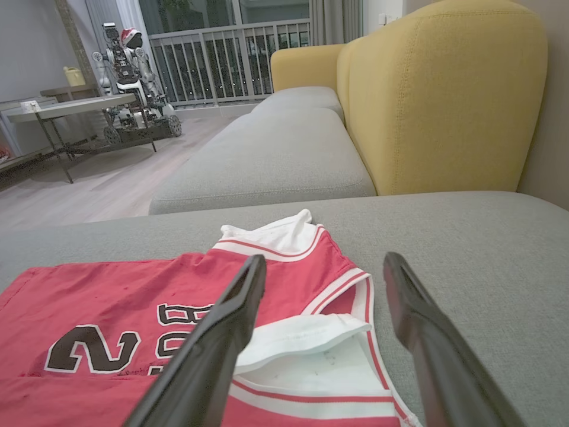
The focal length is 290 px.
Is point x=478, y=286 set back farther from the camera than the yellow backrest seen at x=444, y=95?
No.
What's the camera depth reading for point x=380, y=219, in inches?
16.4in, roughly.
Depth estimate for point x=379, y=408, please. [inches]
Roughly 7.4in from the viewpoint.
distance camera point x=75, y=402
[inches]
Maybe 9.4in.
